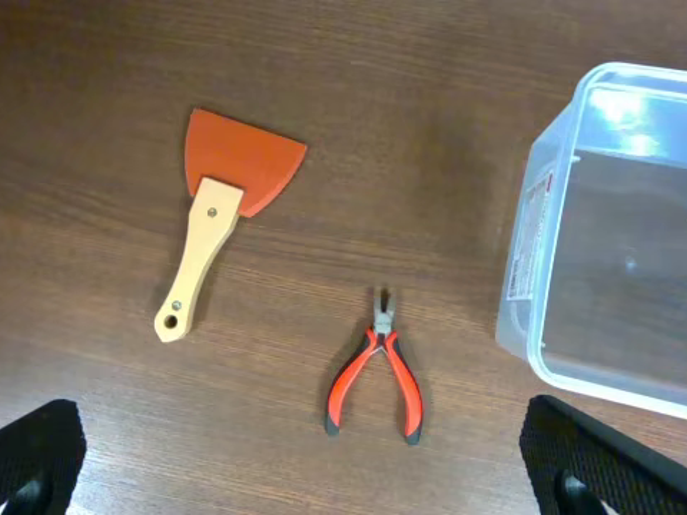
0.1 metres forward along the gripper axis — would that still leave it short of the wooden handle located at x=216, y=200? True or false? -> True.
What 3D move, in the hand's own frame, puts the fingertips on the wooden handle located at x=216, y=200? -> 0.068 metres to the left, 0.046 metres down, 0.270 metres forward.
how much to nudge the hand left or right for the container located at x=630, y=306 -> 0.240 metres to the right.
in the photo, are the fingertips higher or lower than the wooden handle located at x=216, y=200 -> Lower.
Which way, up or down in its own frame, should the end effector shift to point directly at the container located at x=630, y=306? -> Down.
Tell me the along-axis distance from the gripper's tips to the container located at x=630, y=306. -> Approximately 0.220 metres.
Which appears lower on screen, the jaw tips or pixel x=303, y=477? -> Pixel x=303, y=477.
